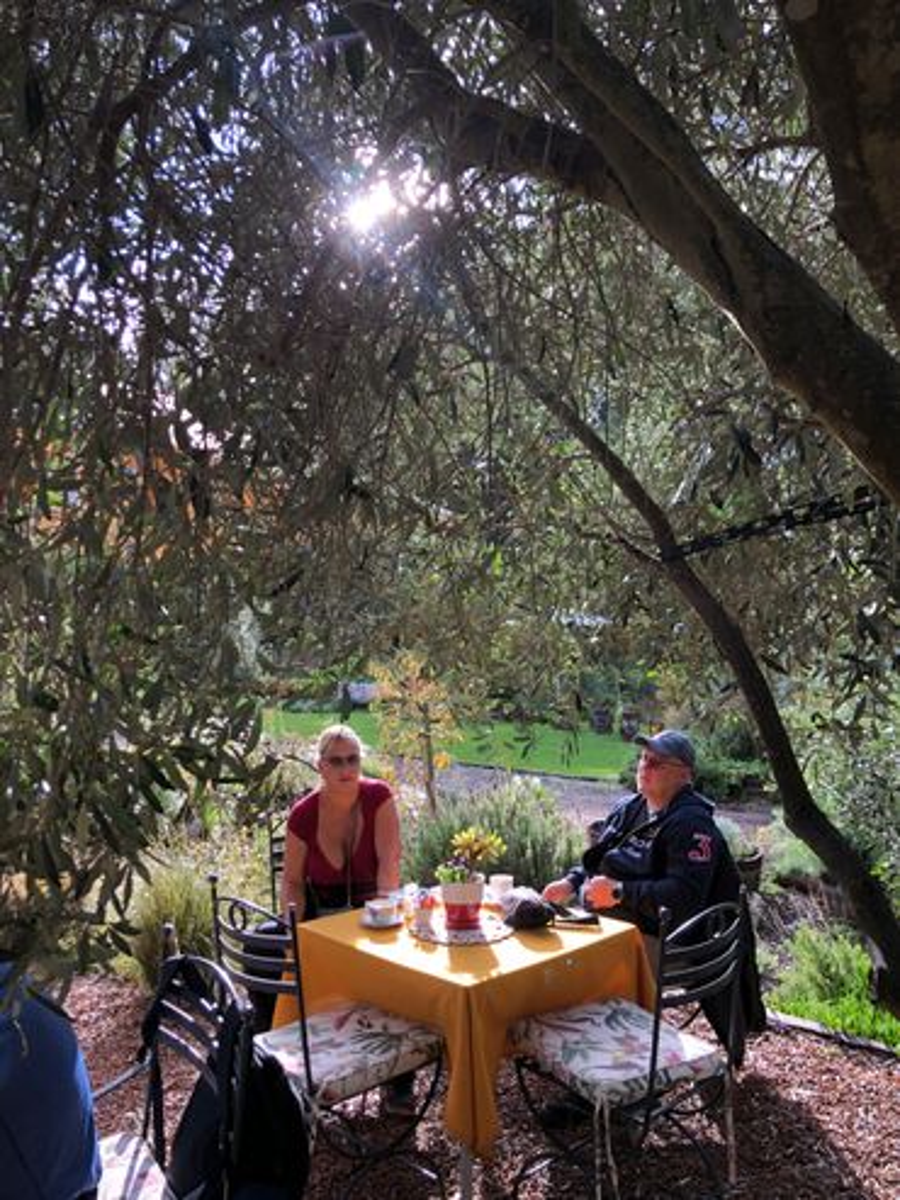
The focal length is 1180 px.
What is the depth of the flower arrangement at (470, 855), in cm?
474.4
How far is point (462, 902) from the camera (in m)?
4.285
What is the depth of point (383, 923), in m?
4.287
